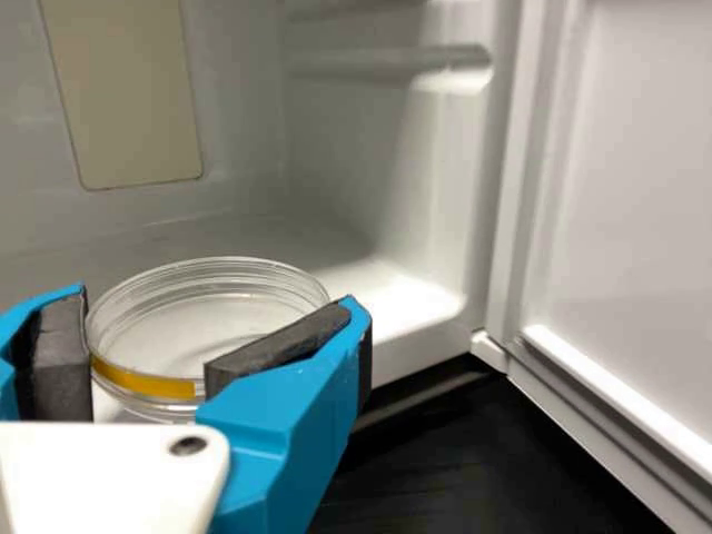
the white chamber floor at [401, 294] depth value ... 13.4 inches.
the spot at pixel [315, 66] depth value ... 16.8 inches.
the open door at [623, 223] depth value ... 7.9 inches.
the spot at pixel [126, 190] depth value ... 17.9 inches.
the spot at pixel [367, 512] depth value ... 10.4 inches.
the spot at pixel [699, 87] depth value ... 6.3 inches.
